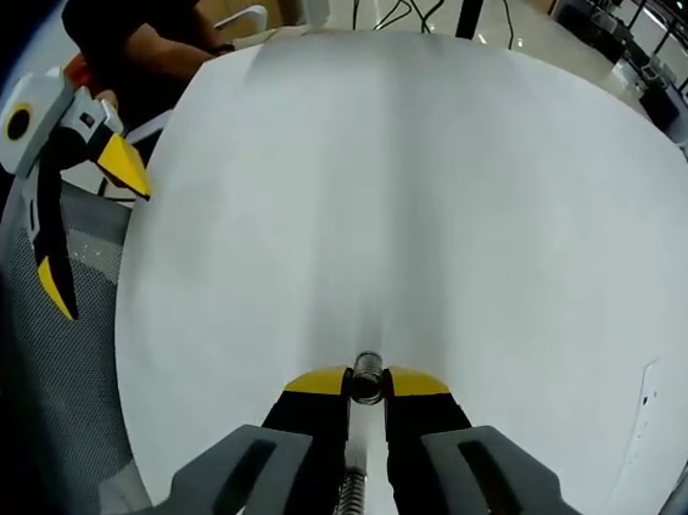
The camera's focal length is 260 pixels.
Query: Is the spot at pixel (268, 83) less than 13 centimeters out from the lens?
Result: No
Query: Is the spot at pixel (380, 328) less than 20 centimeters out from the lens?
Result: Yes
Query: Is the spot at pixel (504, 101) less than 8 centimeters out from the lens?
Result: No
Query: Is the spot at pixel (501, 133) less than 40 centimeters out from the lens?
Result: Yes
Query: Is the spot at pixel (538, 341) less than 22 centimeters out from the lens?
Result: Yes
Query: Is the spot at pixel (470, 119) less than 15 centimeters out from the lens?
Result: No
